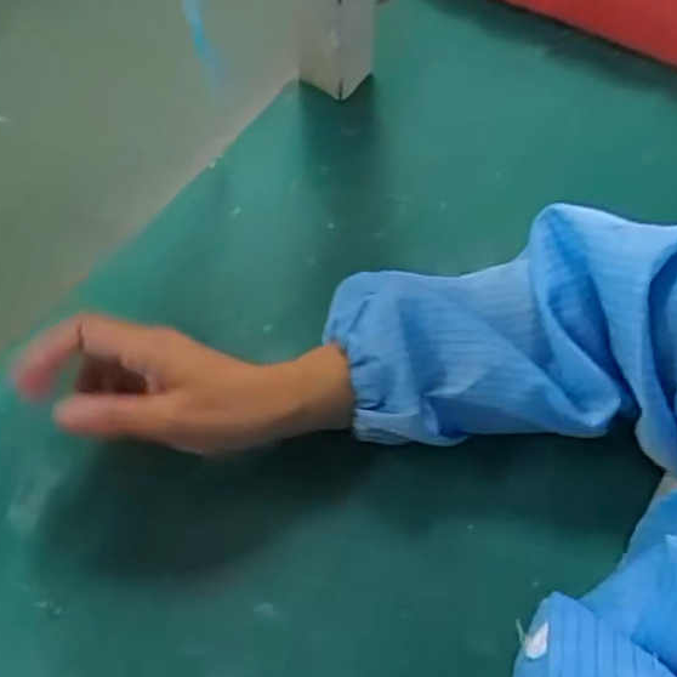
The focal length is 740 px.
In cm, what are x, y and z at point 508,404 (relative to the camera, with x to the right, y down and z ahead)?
(8.3, 3.2, 36.5)

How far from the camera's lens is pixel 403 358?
35.5 centimetres

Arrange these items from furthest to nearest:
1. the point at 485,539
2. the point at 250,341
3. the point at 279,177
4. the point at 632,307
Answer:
the point at 279,177
the point at 250,341
the point at 485,539
the point at 632,307

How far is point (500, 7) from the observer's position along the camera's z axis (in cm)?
61.5

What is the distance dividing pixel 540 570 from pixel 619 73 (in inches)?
15.49

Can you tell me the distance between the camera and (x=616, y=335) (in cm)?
34.9

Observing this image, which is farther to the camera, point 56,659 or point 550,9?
point 550,9

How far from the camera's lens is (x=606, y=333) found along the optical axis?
0.355 metres

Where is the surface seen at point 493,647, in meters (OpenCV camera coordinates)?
(0.071, 0.143, 0.346)

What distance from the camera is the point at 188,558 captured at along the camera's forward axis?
0.371m

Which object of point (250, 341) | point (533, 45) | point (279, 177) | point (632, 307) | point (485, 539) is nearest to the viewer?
point (632, 307)

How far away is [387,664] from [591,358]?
0.567 ft

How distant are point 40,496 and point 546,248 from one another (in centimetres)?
29.3

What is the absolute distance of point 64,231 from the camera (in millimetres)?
491

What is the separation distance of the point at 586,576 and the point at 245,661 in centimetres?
16.7

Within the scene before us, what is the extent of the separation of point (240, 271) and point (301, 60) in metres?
0.175

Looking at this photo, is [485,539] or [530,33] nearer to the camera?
[485,539]

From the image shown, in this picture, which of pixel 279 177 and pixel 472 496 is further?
pixel 279 177

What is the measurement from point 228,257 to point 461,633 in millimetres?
267

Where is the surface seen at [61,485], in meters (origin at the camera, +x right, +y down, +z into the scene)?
(-0.148, 0.079, 0.390)

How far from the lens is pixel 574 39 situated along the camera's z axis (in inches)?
23.45

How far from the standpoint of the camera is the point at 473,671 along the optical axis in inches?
13.39

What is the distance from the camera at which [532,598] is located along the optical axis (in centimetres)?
35.9
